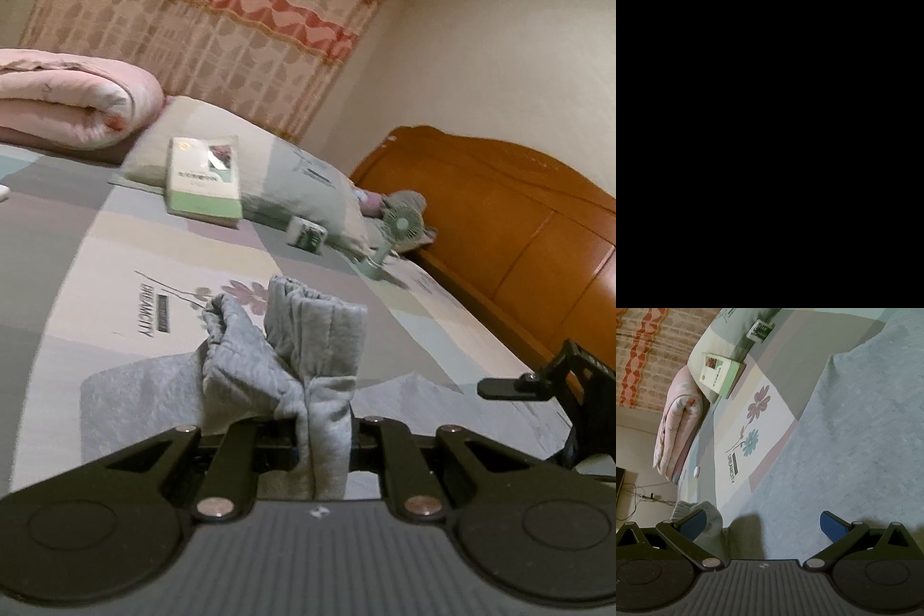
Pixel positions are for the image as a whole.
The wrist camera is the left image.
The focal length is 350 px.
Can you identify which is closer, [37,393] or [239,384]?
[239,384]

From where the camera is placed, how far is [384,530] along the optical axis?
0.053 meters

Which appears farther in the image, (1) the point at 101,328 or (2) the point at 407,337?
(2) the point at 407,337

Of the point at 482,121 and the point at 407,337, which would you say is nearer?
the point at 407,337

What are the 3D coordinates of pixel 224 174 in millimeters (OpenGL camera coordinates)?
(-196, 310, -766)

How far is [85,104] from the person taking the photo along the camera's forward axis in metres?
0.655

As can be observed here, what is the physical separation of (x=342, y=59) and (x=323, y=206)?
2.049 meters

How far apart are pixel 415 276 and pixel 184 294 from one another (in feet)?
2.863

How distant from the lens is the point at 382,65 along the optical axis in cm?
210.6

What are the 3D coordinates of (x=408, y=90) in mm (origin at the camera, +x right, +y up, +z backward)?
(610, 1364, -1843)

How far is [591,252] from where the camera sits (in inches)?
31.83

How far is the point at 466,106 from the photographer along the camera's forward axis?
56.82 inches

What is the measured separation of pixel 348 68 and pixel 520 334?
236.4 centimetres

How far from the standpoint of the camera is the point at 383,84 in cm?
206.8

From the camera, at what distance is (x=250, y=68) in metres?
2.022

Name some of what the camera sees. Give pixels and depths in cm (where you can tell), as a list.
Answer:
- pillow (286,176): 86.8 cm
- grey knit garment (305,361): 10.6 cm
- wooden headboard (537,227): 97.9 cm
- green book (203,178): 73.6 cm
- rolled pink quilt (39,105)
- small box (307,234): 80.0 cm

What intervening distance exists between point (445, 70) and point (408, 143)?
1.916ft

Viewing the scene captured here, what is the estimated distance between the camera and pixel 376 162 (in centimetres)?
176.3
